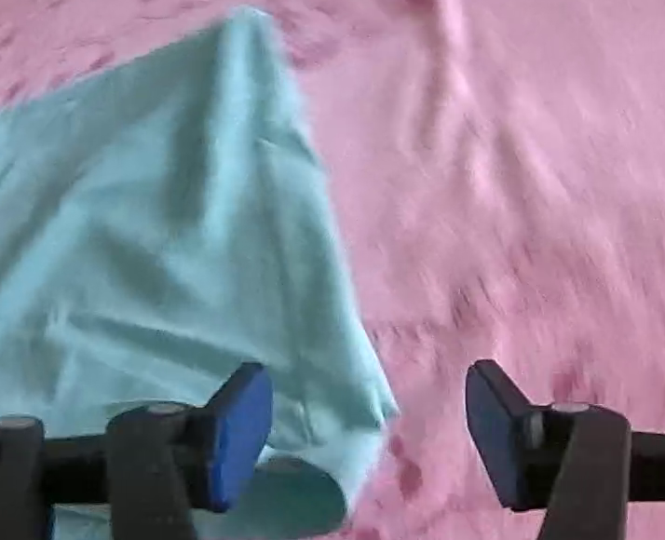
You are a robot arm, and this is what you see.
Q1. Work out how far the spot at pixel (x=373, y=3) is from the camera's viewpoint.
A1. 12.6 in.

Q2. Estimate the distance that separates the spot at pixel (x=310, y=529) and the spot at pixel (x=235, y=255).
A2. 4.0 in.

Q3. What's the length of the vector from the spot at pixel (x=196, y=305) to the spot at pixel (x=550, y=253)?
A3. 4.8 in.

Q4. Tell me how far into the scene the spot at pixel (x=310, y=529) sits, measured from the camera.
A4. 7.5 in.

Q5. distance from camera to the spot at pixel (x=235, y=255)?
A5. 9.7 in.

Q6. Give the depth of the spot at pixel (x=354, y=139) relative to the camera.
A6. 10.8 in.

